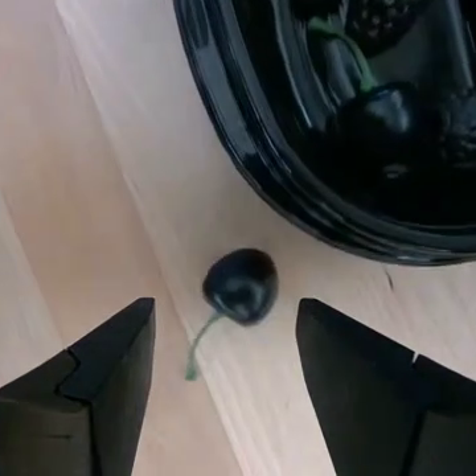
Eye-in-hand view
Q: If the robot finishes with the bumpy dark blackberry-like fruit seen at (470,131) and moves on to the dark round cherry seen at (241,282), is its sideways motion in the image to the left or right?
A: Left
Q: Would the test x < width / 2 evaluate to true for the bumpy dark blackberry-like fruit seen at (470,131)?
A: No
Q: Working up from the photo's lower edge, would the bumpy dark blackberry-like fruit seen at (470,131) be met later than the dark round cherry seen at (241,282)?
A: Yes
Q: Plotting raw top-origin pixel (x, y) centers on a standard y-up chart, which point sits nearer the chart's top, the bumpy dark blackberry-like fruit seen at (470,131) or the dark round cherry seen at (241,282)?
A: The dark round cherry
